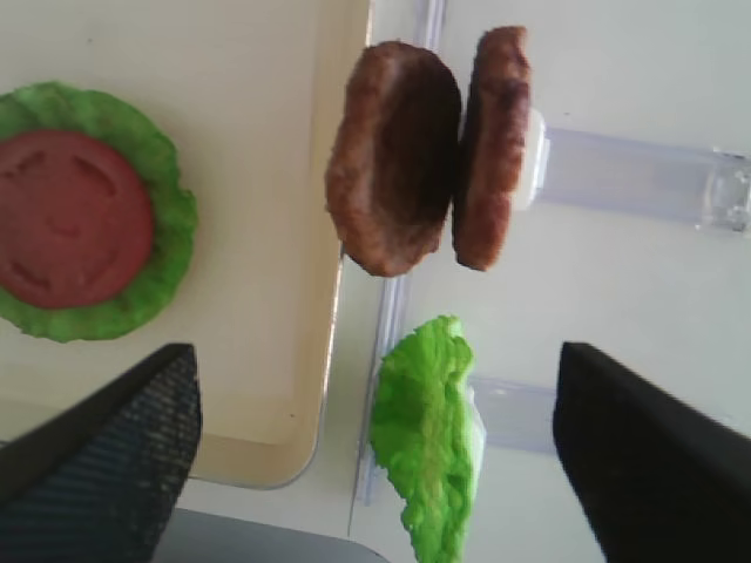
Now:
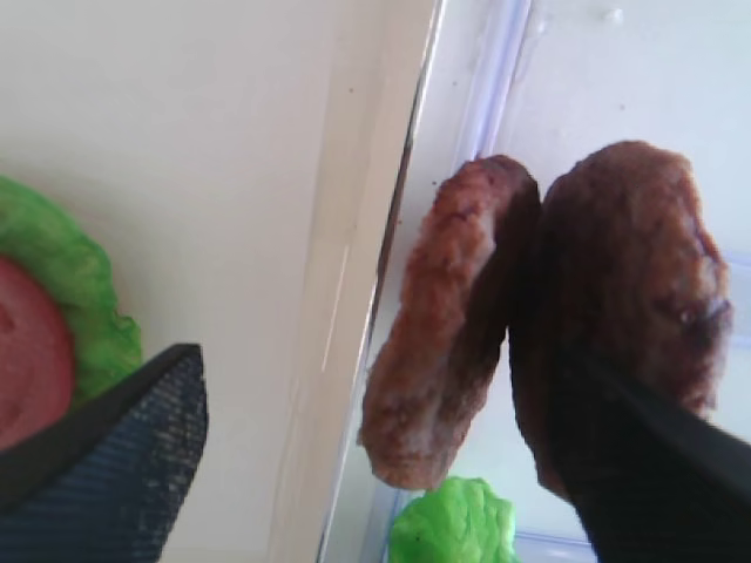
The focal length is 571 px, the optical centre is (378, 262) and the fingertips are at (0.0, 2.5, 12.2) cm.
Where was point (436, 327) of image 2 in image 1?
[363, 120]
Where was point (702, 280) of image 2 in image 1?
[509, 70]
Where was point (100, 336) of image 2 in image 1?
[170, 203]
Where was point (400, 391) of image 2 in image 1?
[345, 163]
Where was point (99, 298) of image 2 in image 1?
[168, 174]
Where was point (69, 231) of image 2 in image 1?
[150, 129]
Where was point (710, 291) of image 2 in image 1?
[514, 77]
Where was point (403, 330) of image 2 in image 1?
[344, 126]
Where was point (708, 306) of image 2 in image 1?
[511, 82]
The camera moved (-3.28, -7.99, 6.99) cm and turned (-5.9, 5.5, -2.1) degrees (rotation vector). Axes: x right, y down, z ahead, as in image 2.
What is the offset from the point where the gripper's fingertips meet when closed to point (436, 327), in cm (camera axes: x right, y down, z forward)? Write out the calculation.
Same point in image 1: (363, 120)
Lens distortion: small
With the camera's turn undone = (363, 120) rotated by (5.9, -5.5, 2.1) degrees = (313, 53)
Parallax in y = 53 - 327 = -274 px
Pixels from centre = 53 - 262 = -209 px
Depth = (focal length · move down - pixels from centre · move ahead) / parallax = (571 · (-7.99) - (-209) · 6.99) / (-274) = (-4562.29 - (-1460.91)) / (-274) = -3101.38 / (-274) = 11.3 cm
Right of the camera = (x - centre x) · depth / focal length = (436 - 378) · 11.3 / 571 = 1.1 cm
Down from the camera = (y - centre y) · depth / focal length = (327 - 262) · 11.3 / 571 = 1.3 cm
From the fingertips = (right, down, depth) - fingertips = (1.1, 1.3, 11.3) - (0.0, 2.5, 12.2) = (1.1, -1.2, -0.9) cm
Between the fingers? maybe
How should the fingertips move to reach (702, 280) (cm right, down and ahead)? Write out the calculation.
Same point in image 1: (509, 70)
Lens distortion: small
With the camera's turn undone = (509, 70) rotated by (5.9, -5.5, 2.1) degrees = (465, 10)
Parallax in y = 10 - 280 = -270 px
Pixels from centre = 10 - 262 = -252 px
Depth = (focal length · move down - pixels from centre · move ahead) / parallax = (571 · (-7.99) - (-252) · 6.99) / (-270) = (-4562.29 - (-1761.48)) / (-270) = -2800.81 / (-270) = 10.4 cm
Right of the camera = (x - centre x) · depth / focal length = (702 - 378) · 10.4 / 571 = 5.9 cm
Down from the camera = (y - centre y) · depth / focal length = (280 - 262) · 10.4 / 571 = 0.3 cm
From the fingertips = (right, down, depth) - fingertips = (5.9, 0.3, 10.4) - (0.0, 2.5, 12.2) = (5.9, -2.2, -1.8) cm
Between the fingers? no
